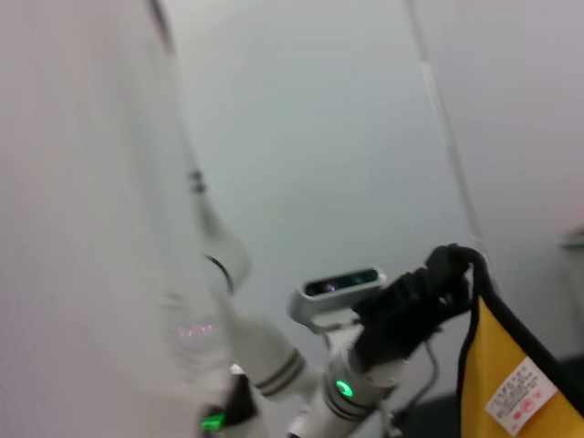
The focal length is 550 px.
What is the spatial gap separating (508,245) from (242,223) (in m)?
0.384

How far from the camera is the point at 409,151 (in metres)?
0.787

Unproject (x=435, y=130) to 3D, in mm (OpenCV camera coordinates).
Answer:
(193, -126, 780)

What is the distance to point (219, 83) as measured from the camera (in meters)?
0.832

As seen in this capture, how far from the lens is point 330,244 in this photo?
0.813 meters

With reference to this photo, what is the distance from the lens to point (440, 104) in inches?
30.72

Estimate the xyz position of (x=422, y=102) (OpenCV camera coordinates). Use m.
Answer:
(0.174, -0.166, 0.781)

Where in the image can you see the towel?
(511,364)

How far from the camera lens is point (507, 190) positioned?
2.524 feet

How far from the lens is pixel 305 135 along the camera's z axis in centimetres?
81.2

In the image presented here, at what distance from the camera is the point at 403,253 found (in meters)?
0.796

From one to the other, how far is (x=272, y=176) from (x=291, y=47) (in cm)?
18.9

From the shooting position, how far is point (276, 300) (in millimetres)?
830

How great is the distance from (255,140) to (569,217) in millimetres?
454

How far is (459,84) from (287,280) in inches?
14.64
